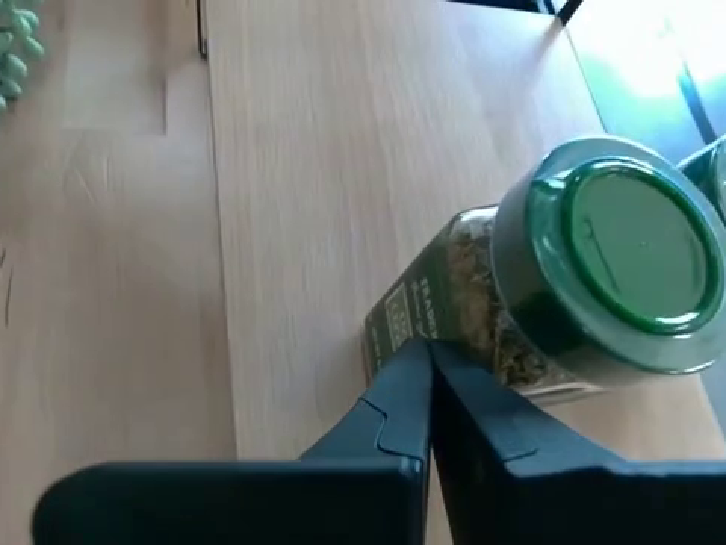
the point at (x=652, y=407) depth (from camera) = 19.4 cm
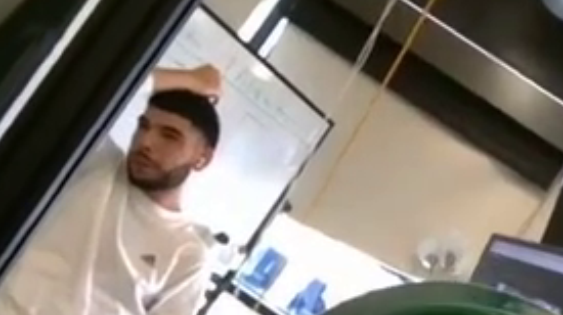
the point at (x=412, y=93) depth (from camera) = 281.3 cm
